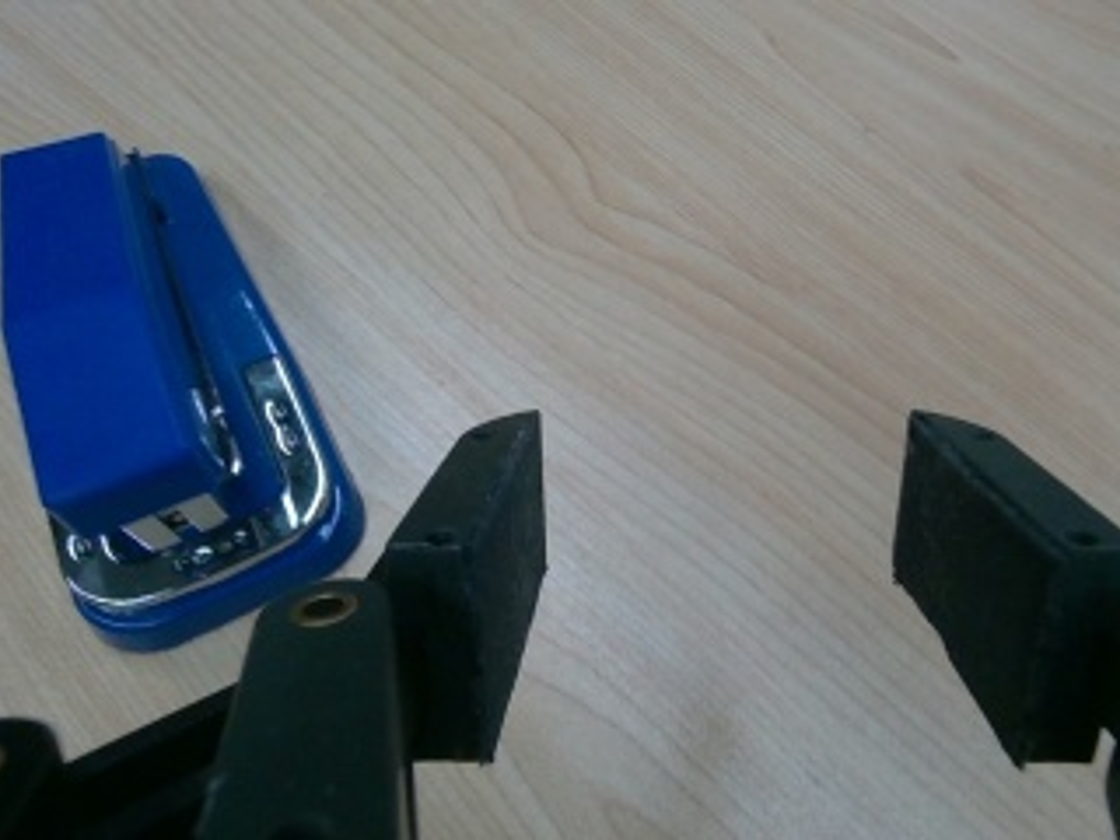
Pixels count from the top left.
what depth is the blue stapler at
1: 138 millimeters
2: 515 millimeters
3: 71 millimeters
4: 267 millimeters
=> 1
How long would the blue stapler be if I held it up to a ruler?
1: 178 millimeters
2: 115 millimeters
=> 2
